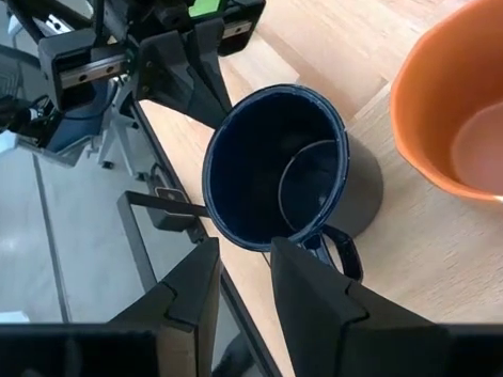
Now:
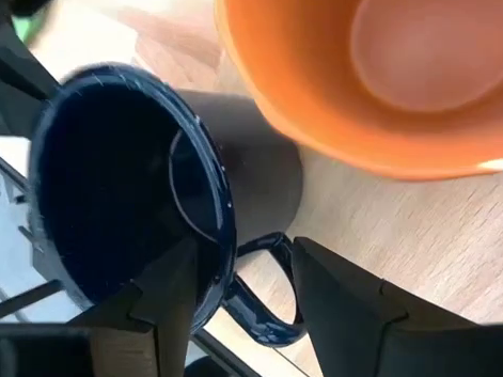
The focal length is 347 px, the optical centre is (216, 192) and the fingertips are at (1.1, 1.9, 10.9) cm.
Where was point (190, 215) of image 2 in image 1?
[282, 198]
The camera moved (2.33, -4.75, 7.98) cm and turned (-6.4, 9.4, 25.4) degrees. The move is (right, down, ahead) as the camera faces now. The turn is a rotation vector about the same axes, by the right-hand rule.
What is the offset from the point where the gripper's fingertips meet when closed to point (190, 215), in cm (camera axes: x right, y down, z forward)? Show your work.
Match in image 1: (282, 198)
Lens distortion: small
Corrected for the turn = (282, 198) rotated by (6.4, -9.4, -25.4) degrees = (214, 144)
Shift in y = 144 - 215 = -71 px
Pixels from centre = 144 - 192 = -48 px
Depth = (focal length * move down - pixels from centre * move ahead) / shift = (347 * (-4.75) - (-48) * 7.98) / (-71) = (-1648.25 - (-383.04)) / (-71) = -1265.21 / (-71) = 17.8 cm
Right of the camera = (x - centre x) * depth / focal length = (190 - 216) * 17.8 / 347 = -1.3 cm
Down from the camera = (y - centre y) * depth / focal length = (215 - 192) * 17.8 / 347 = 1.2 cm
From the fingertips = (right, down, depth) - fingertips = (-1.3, 1.2, 17.8) - (1.1, 1.9, 10.9) = (-2.4, -0.7, 6.9) cm
Between the fingers? no
